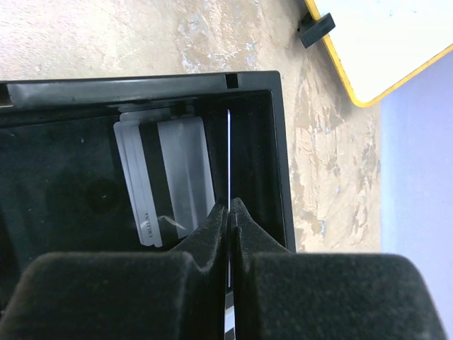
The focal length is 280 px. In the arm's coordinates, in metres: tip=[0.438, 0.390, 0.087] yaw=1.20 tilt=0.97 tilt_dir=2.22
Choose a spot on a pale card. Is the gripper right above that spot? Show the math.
Pale card: pixel (166, 171)
Going straight down, the gripper lands at: (177, 188)
Offset right in the image ≈ -0.007 m
Offset up in the image ≈ 0.013 m
Image right, in the arm's axes = (cos(yaw), sin(yaw)) = (cos(1.20), sin(1.20)) = (0.362, 0.932)
Image up, in the arm's axes = (-sin(yaw), cos(yaw)) = (-0.932, 0.362)
Move = offset right × image right + offset up × image up = -0.007 × (0.362, 0.932) + 0.013 × (-0.932, 0.362) = (-0.015, -0.002) m
Goal = tip + move = (0.438, 0.390) + (-0.015, -0.002) = (0.423, 0.388) m
Distance to move = √((-0.015)² + (-0.002)²) = 0.015 m
Lined up (within 0.02 m)? 0.015 < 0.02, so yes
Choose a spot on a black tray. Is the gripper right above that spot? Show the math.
Black tray: pixel (281, 163)
Going straight down, the gripper lands at: (177, 188)
Offset right in the image ≈ 0.031 m
Offset up in the image ≈ 0.021 m
Image right, in the arm's axes = (cos(yaw), sin(yaw)) = (cos(1.20), sin(1.20)) = (0.362, 0.932)
Image up, in the arm's axes = (-sin(yaw), cos(yaw)) = (-0.932, 0.362)
Move = offset right × image right + offset up × image up = 0.031 × (0.362, 0.932) + 0.021 × (-0.932, 0.362) = (-0.008, 0.036) m
Goal = tip + move = (0.438, 0.390) + (-0.008, 0.036) = (0.430, 0.426) m
Distance to move = √((-0.008)² + 0.036²) = 0.037 m
Lined up (within 0.02 m)? 0.037 ≥ 0.02, so no
